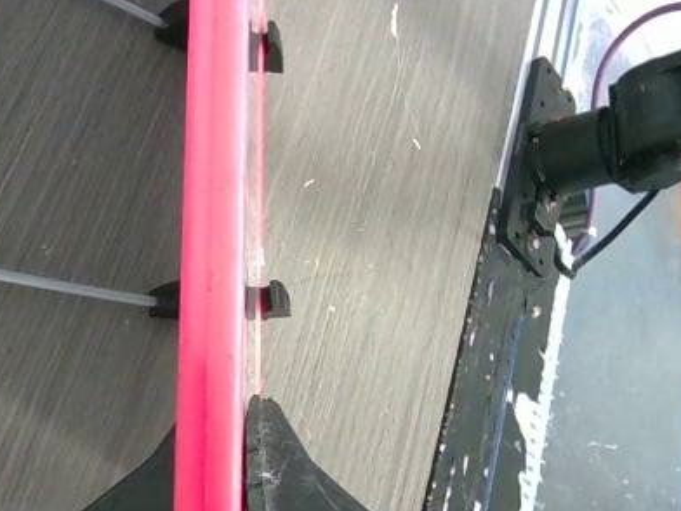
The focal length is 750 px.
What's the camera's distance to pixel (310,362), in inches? It's about 17.2 in away.
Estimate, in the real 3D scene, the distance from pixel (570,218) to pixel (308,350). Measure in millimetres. About 362 mm, straight-line.
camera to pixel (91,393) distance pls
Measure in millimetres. I'd estimate 325 mm.
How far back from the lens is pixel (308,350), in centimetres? Close to 43.7 cm.
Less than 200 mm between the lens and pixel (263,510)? Yep
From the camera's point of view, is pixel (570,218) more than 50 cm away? Yep
